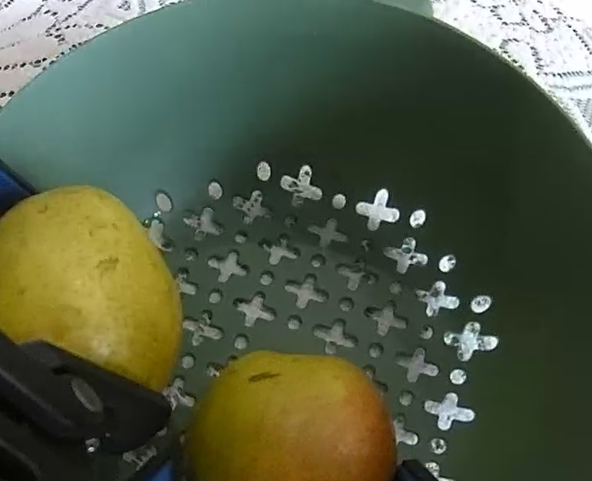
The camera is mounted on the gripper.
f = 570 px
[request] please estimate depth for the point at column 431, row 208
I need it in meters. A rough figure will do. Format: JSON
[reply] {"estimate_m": 0.22}
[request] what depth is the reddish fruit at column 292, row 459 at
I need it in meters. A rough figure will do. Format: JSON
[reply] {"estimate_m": 0.11}
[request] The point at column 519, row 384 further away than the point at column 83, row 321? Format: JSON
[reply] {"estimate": true}
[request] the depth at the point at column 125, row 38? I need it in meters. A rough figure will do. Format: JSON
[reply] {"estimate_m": 0.17}
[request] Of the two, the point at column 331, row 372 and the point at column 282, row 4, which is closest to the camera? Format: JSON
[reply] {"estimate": "point at column 331, row 372"}
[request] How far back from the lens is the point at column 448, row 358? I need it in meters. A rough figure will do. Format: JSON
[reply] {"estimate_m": 0.21}
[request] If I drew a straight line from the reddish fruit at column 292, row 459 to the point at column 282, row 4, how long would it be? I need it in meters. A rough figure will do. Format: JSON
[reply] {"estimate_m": 0.14}
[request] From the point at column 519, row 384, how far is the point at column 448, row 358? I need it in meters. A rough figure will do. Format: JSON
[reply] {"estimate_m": 0.03}
